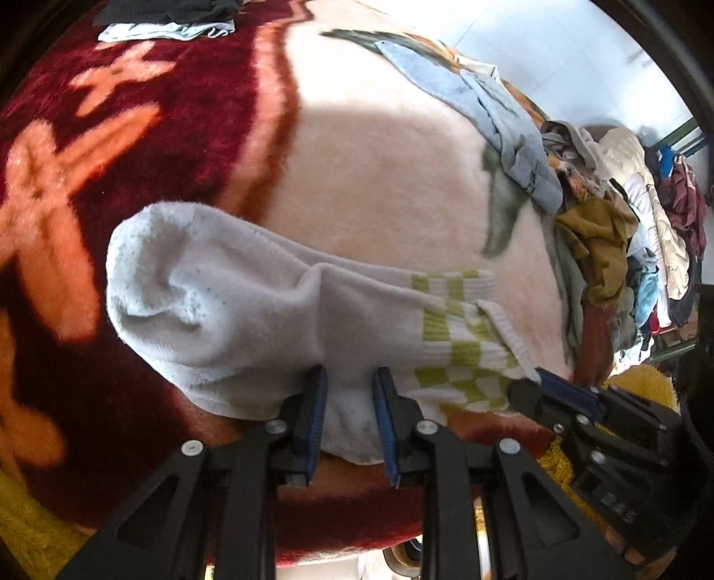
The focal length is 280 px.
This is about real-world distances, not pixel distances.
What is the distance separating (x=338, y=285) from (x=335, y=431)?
63mm

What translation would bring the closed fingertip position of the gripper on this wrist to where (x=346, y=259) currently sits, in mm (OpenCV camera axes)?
(1, -56, 0)

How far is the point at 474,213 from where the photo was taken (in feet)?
0.592

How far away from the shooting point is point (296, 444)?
0.237 ft

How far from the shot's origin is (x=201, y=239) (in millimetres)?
80

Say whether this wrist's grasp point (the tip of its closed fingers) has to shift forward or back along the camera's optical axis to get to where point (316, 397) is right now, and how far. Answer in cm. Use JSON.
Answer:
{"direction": "back", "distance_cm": 3.8}

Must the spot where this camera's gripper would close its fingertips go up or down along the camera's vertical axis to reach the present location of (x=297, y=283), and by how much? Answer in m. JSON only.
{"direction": "up", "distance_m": 0.043}

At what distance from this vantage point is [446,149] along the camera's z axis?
18.2cm

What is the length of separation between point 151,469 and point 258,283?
91mm

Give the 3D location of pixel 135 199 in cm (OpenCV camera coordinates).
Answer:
(-10.1, -5.1, 9.6)

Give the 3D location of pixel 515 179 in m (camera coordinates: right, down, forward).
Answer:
(0.165, -0.122, 0.209)

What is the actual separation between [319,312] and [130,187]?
0.377 ft

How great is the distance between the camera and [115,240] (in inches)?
2.59

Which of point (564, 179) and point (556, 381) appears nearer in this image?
point (556, 381)

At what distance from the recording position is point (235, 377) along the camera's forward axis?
8.8 centimetres

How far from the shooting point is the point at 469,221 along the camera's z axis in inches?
6.95

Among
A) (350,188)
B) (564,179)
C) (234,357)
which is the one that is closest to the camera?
(234,357)

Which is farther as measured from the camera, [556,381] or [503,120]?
[503,120]

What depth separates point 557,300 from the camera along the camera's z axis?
0.714 ft

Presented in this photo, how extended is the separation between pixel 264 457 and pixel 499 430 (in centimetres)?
15.9

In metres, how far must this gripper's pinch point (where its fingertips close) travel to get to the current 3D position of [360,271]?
0.051

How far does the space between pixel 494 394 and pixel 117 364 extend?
18.4cm

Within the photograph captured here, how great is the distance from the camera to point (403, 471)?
6.5 cm

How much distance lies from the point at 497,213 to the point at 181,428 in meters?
0.253

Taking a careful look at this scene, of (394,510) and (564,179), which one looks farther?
(564,179)

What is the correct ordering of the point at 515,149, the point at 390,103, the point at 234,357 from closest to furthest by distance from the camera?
the point at 234,357
the point at 390,103
the point at 515,149

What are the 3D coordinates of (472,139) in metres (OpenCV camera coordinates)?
(0.116, -0.152, 0.199)
